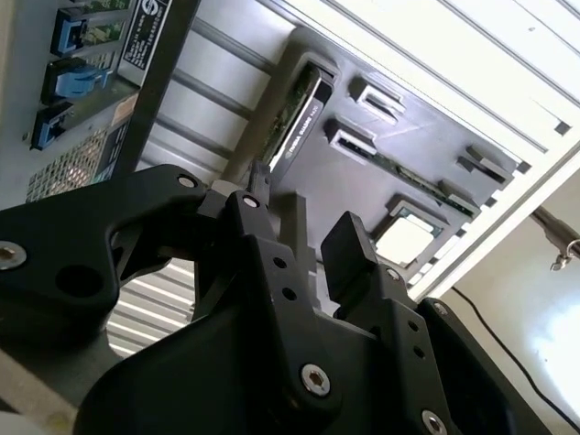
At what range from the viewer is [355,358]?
8.1cm

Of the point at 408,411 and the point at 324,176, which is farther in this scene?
the point at 324,176

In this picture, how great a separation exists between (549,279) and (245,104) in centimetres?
175.2

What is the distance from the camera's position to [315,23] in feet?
0.836

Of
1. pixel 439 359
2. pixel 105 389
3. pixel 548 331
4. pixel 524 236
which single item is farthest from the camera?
pixel 548 331

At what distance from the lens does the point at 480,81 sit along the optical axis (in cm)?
27.6

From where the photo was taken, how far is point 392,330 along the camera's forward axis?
88 millimetres

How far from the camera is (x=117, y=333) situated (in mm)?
429

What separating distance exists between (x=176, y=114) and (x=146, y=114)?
0.086 ft

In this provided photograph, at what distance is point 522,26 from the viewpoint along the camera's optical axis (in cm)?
25.7

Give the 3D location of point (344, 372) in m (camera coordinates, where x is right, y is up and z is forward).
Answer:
(0.011, -0.032, 0.075)

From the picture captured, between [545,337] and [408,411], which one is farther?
[545,337]

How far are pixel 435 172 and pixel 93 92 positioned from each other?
0.261 metres

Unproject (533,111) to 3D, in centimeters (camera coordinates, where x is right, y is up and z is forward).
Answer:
(19.5, 8.5, 28.7)

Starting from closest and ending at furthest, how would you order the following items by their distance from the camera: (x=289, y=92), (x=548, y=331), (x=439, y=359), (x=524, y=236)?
(x=439, y=359) < (x=289, y=92) < (x=524, y=236) < (x=548, y=331)

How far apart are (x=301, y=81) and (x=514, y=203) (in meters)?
0.235

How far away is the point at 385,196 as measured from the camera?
1.050 ft

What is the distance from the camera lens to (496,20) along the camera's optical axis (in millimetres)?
255

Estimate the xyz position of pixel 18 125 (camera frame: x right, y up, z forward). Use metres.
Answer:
(-0.100, 0.034, 0.132)

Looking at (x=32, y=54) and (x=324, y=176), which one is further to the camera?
(x=324, y=176)

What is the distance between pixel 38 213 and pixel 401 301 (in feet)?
0.311

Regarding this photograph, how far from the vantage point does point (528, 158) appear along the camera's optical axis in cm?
30.8

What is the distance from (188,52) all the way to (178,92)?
0.031 m
